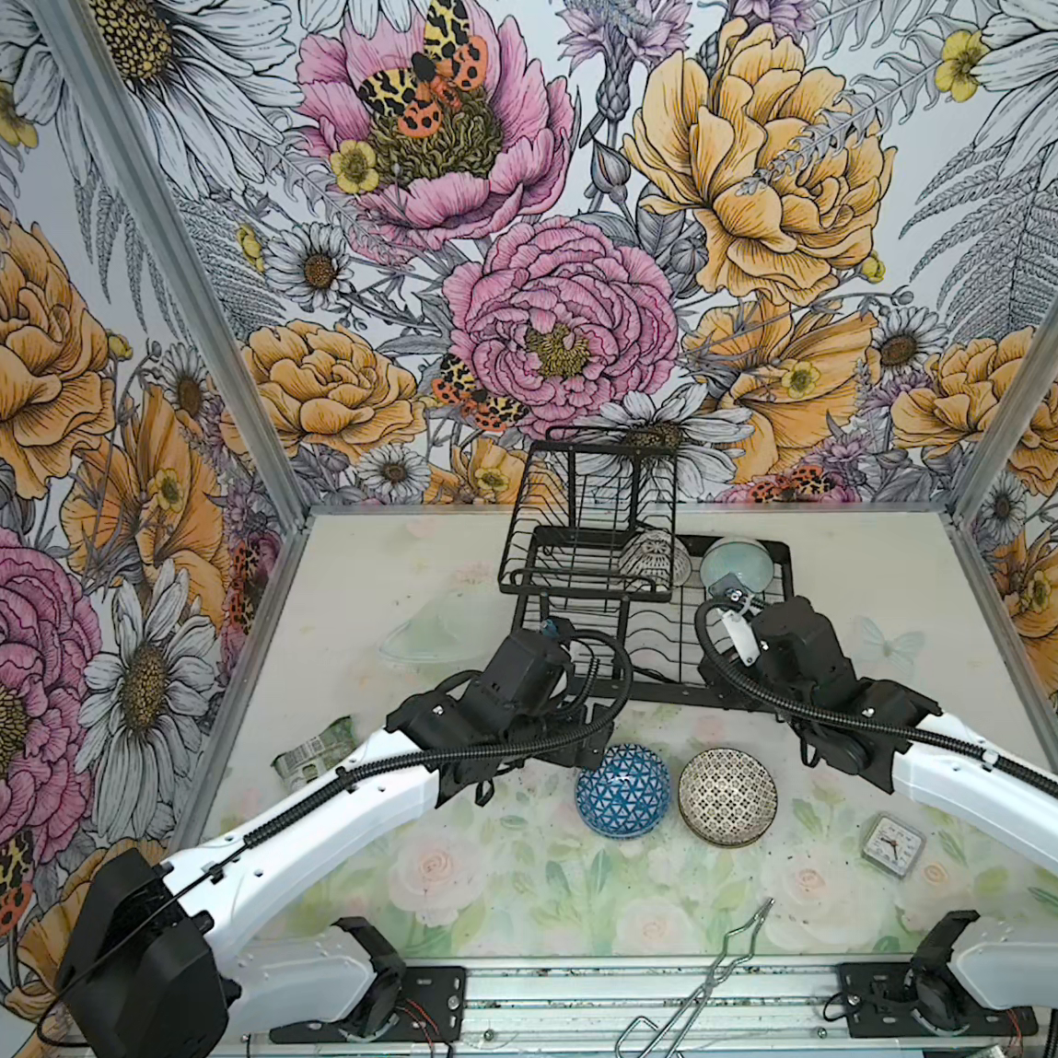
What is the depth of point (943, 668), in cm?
103.2
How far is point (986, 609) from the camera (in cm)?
112.8
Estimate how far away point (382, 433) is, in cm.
116.2
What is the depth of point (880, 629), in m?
1.075
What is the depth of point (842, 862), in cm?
85.5
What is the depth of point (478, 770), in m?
0.573
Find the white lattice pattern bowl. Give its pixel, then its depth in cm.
(668, 563), 83.5 cm
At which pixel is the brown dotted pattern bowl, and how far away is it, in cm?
(728, 797), 87.6 cm
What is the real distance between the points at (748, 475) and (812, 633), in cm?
68.1
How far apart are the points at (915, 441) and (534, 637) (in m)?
0.844
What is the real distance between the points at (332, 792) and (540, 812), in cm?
44.3
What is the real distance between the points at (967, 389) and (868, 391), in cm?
15.2
